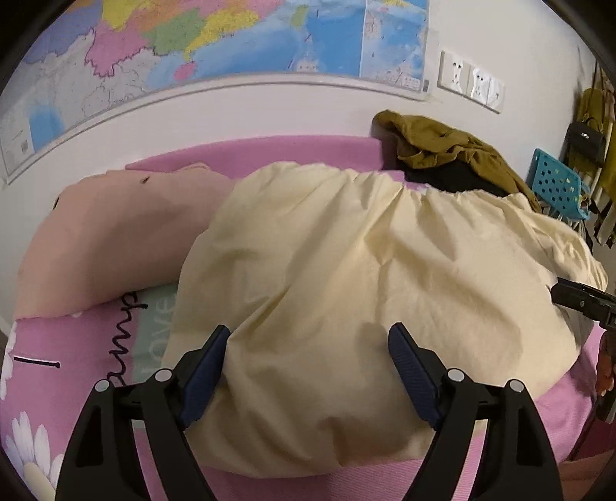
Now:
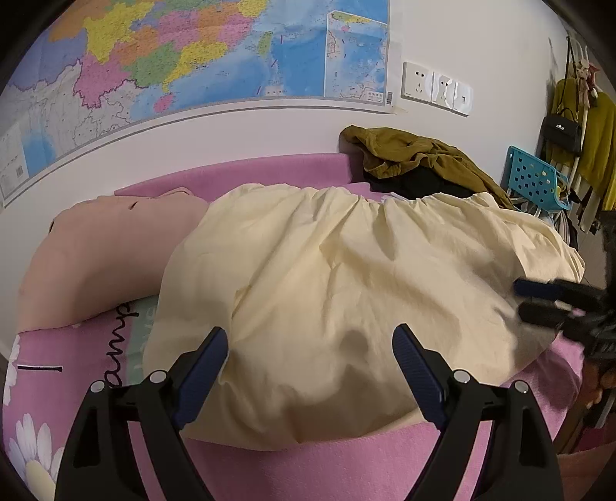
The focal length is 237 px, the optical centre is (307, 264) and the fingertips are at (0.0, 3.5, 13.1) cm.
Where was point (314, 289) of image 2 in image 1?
[363, 288]
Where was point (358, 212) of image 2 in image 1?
[404, 201]
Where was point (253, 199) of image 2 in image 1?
[289, 179]
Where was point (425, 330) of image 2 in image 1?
[487, 339]
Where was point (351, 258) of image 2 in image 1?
[405, 253]
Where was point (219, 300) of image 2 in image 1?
[252, 293]
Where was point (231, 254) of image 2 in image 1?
[268, 241]
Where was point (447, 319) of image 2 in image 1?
[509, 328]
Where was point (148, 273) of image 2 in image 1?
[161, 258]
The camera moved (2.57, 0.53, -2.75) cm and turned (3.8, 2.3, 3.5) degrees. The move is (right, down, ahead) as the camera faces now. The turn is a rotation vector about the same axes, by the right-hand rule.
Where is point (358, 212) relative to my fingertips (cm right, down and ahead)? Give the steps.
Match in image 1: (404, 201)
Lens distortion: too large to triangulate
Depth ≈ 22.1 cm
Right of the camera ≈ 4.9 cm
Down from the camera ≈ -5.0 cm
Offset = (right, down, depth) − fingertips = (4.9, -5.0, 22.1) − (0.0, 3.5, 13.1) = (4.9, -8.5, 9.0) cm
Between the fingers? no
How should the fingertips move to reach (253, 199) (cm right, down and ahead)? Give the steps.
Match in image 1: (289, 179)
Lens distortion: too large to triangulate
Depth ≈ 21.3 cm
Right of the camera ≈ -5.2 cm
Down from the camera ≈ -6.1 cm
Offset = (right, down, depth) − fingertips = (-5.2, -6.1, 21.3) − (0.0, 3.5, 13.1) = (-5.2, -9.6, 8.2) cm
Between the fingers? no
